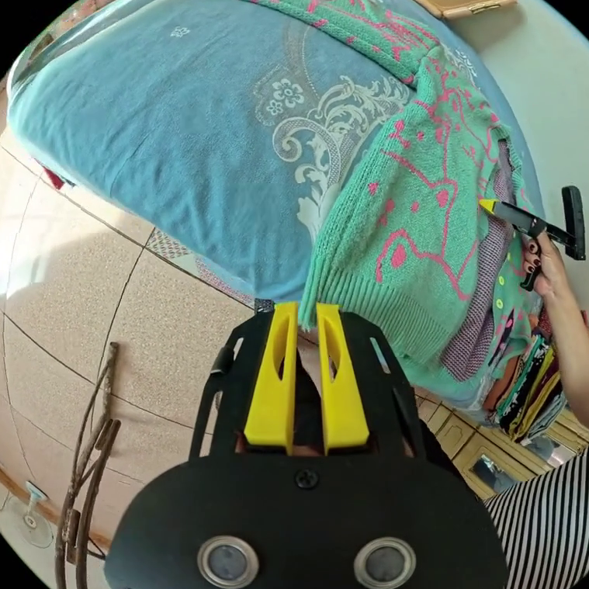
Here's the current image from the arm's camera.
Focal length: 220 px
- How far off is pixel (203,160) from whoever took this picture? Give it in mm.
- Approx. 189mm
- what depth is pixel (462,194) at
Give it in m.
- Approx. 0.276m
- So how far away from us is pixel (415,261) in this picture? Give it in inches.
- Approx. 10.1in
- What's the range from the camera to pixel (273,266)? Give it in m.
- Approx. 0.245m
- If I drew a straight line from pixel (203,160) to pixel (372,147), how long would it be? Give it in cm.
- Approx. 18.7cm
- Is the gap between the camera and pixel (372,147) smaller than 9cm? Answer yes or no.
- No
